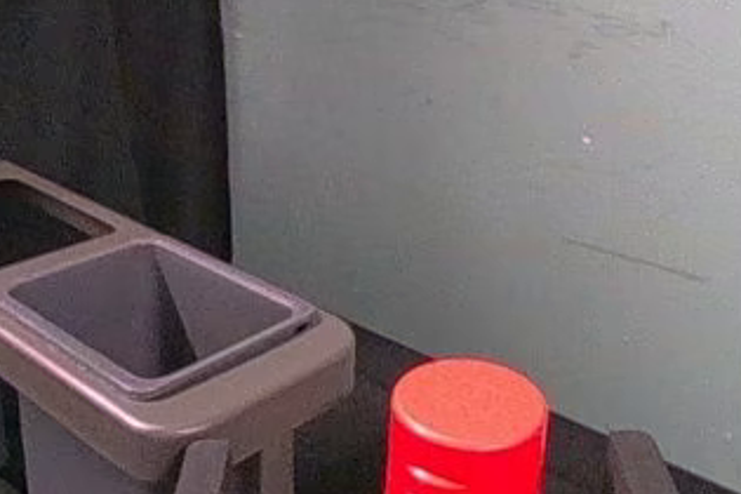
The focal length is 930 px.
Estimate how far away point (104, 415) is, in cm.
18.2
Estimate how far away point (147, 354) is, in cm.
25.7
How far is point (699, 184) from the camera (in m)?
0.703
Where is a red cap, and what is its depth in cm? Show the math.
Position in the image: (469, 417)
Edges: (389, 449), (542, 461)
Size in the image = √((542 − 389)² + (461 − 449)²) = 153 px
True size ≈ 2.7 cm
Distance = focal length × true size / size in the image = 930 × 2.7 / 153 = 16.4 cm
